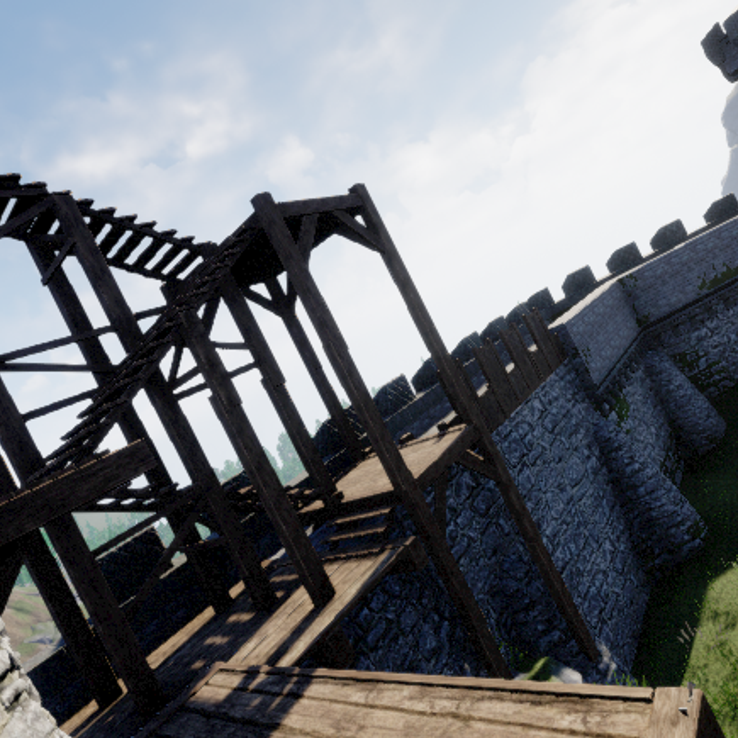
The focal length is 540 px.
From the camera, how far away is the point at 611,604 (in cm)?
1613

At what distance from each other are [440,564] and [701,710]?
6639 mm

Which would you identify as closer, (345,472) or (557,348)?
(345,472)

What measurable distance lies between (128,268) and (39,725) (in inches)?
369

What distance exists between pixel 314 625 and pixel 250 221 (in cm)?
704

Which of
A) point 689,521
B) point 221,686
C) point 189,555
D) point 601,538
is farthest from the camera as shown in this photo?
point 689,521

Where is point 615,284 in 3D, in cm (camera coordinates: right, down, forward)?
(1137, -392, 2481)

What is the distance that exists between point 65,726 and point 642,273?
26.5m

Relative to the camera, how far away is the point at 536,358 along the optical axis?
18.0 m

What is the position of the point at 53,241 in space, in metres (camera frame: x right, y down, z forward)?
(-5.80, -2.34, 10.02)

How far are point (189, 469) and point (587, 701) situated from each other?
7.29 metres

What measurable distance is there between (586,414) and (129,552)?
15120 millimetres

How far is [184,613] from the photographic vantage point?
1124 centimetres

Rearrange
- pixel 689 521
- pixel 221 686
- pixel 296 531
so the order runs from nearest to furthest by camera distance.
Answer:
pixel 221 686
pixel 296 531
pixel 689 521

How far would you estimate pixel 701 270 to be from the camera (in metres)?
25.7

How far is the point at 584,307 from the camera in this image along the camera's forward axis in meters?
21.2

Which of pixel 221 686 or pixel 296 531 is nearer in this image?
pixel 221 686

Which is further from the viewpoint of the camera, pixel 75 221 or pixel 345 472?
pixel 345 472

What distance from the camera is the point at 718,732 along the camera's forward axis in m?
3.72

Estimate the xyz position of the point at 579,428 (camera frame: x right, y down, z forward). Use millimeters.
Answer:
(7219, 2027, 18542)

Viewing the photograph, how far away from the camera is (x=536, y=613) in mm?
12636

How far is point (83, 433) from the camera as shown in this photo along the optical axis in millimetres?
6903

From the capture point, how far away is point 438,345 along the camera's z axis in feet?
40.0
